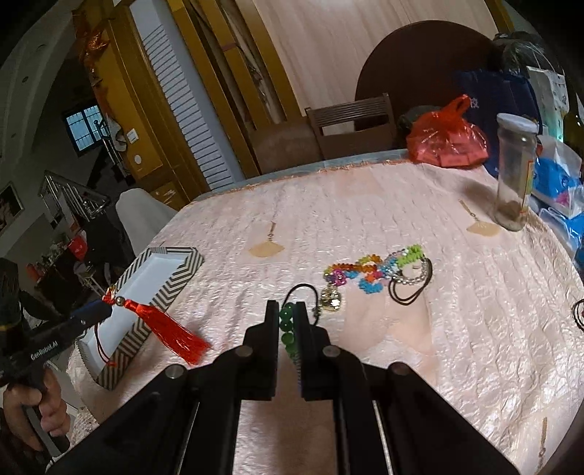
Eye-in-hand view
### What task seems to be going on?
Sorting beaded jewelry, perhaps into a tray

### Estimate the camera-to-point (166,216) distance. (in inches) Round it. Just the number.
42

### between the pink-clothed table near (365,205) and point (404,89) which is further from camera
point (404,89)

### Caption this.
Colorful beaded jewelry on a cloth-covered table

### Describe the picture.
A tilted view of a room shows black gripper fingers over a table with a pale patterned cloth, holding colorful beaded jewelry, a striped-rimmed tray, a clear cylindrical container and a red plastic bag, with chairs behind it.

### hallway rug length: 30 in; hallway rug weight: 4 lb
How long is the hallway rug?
30 in

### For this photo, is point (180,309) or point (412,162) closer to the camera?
point (180,309)

